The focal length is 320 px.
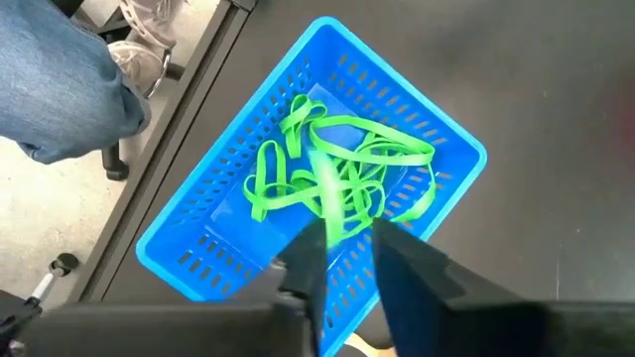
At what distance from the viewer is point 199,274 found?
0.17 meters

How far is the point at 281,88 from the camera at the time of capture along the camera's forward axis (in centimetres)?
17.4

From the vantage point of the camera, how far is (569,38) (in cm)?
22.6

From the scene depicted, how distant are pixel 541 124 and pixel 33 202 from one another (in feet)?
4.10

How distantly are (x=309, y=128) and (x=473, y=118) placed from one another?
117 millimetres

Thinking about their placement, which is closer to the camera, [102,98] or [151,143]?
[151,143]

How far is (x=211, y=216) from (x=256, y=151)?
0.173 feet

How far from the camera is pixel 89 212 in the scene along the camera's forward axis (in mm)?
972

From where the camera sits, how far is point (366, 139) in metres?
0.21

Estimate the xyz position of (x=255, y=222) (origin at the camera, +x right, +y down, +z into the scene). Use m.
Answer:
(-0.039, 0.029, 0.216)

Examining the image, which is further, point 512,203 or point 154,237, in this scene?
point 512,203

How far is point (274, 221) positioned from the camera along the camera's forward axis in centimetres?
21.6

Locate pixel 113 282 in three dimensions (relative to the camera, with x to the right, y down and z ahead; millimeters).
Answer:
(-134, 69, 214)

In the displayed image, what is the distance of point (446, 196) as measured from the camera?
0.17m

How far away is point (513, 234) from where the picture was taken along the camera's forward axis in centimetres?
23.1

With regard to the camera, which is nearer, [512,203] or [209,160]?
[209,160]

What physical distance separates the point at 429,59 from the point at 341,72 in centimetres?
7.4

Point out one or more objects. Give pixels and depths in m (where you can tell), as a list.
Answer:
- blurred green band (325, 193)
- blue basket (297, 188): 0.205 m
